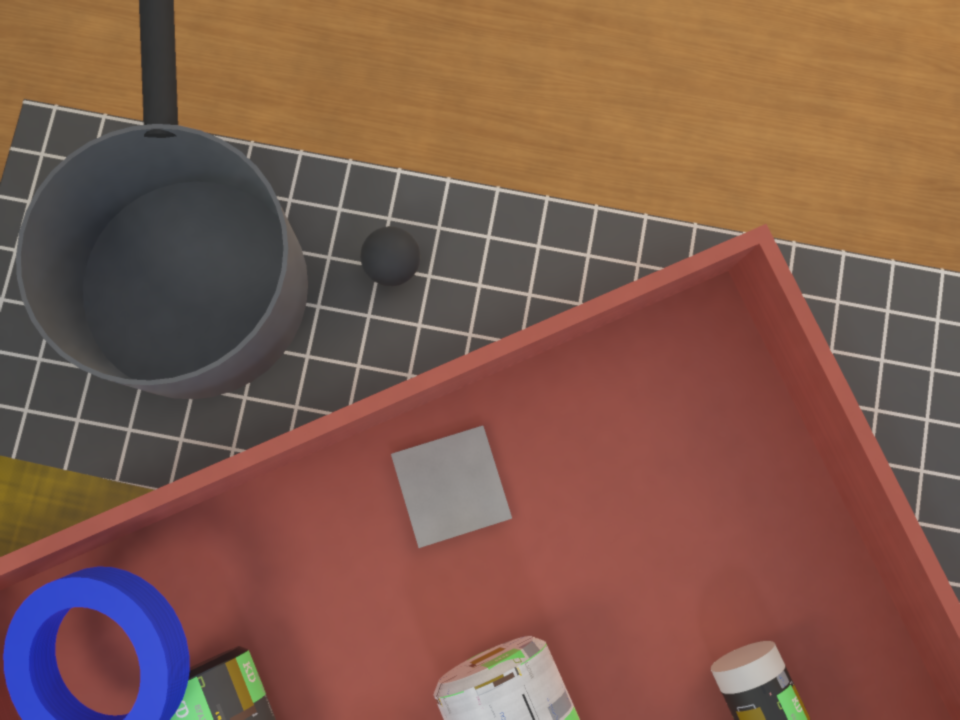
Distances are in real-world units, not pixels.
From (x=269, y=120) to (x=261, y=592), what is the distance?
102.4 centimetres

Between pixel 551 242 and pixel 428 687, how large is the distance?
1.077 feet

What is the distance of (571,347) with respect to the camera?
2.211 feet

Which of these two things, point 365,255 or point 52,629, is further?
point 365,255

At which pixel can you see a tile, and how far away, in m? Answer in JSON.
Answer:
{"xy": [451, 486], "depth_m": 0.650}

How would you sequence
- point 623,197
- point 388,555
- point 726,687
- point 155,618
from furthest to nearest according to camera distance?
point 623,197 > point 388,555 > point 726,687 > point 155,618

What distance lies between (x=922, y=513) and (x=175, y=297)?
56.0 centimetres

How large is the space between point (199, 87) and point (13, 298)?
3.009 ft

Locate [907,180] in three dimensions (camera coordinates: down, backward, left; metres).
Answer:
(-0.290, -1.497, -0.690)

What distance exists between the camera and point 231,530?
64.7 centimetres

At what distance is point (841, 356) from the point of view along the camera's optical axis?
0.681 metres

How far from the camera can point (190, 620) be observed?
2.090ft

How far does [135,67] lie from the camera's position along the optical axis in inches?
58.92

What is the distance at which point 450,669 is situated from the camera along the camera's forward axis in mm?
636

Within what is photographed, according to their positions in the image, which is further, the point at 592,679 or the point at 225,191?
the point at 225,191

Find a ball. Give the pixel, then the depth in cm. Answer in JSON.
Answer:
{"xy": [390, 256], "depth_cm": 64.2}

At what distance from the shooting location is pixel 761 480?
2.172 ft

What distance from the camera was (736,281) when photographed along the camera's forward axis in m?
0.679

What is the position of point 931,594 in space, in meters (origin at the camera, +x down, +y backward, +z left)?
(0.149, -0.589, -0.287)
